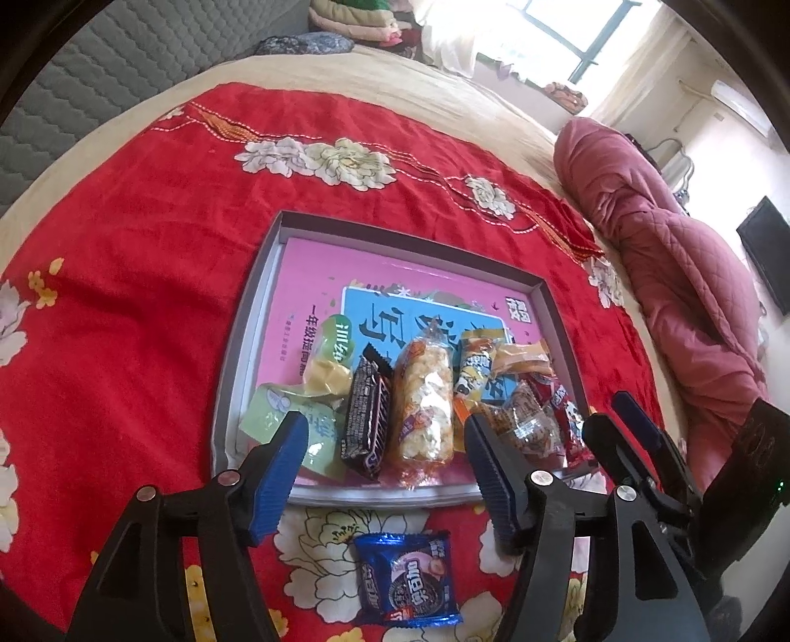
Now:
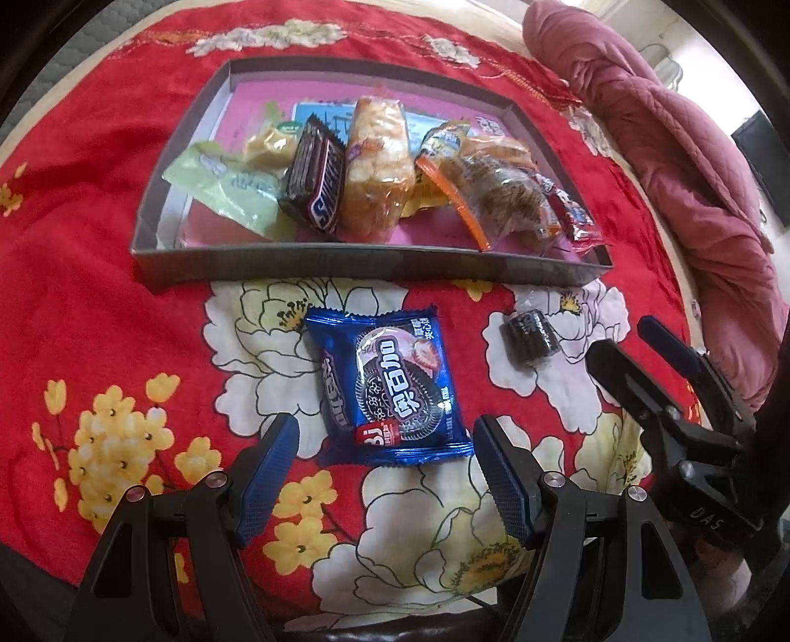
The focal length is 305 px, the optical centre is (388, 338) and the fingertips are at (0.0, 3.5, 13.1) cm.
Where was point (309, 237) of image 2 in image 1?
[360, 478]
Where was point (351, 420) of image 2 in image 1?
[383, 607]
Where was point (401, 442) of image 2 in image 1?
[413, 618]
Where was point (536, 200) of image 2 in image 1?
[545, 439]
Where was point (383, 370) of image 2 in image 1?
[407, 579]
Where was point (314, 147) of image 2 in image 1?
[369, 391]
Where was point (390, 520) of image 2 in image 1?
out of view
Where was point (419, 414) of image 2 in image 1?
[427, 602]
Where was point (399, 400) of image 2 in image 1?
[415, 595]
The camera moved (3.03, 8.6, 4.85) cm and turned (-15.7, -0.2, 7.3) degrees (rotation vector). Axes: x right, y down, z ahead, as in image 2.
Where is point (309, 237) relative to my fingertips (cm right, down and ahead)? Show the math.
In image 1: (360, 478)
Lens distortion: too large to triangulate
Estimated depth ~ 14.0 cm
Right of the camera ~ -3.9 cm
Down from the camera ~ -4.9 cm
From the fingertips = (right, down, depth) - fingertips = (-3.9, -4.9, 14.0) - (0.0, 3.5, 13.1) = (-3.9, -8.4, 0.9) cm
Between the fingers? no
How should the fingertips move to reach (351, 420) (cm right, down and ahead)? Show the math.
In image 1: (383, 607)
Lens distortion: too large to triangulate
Estimated depth ~ 11.8 cm
Right of the camera = (x - centre x) * depth / focal length = (351 - 388) * 11.8 / 305 = -1.4 cm
Down from the camera = (y - centre y) * depth / focal length = (420 - 338) * 11.8 / 305 = 3.2 cm
From the fingertips = (right, down, depth) - fingertips = (-1.4, 3.2, 11.8) - (0.0, 3.5, 13.1) = (-1.4, -0.3, -1.3) cm
Between the fingers? yes
